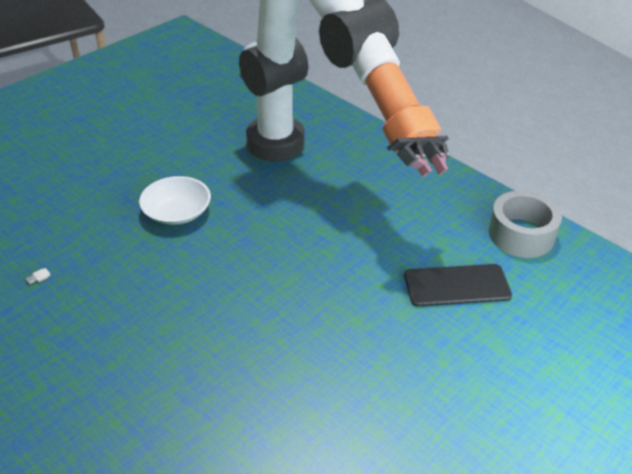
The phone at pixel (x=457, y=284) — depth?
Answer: around 1090 millimetres
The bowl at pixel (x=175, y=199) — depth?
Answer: around 1227 millimetres
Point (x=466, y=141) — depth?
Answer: around 2900 millimetres
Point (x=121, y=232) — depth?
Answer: around 1174 millimetres
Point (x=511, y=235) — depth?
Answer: around 1129 millimetres
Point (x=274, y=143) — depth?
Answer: around 1294 millimetres
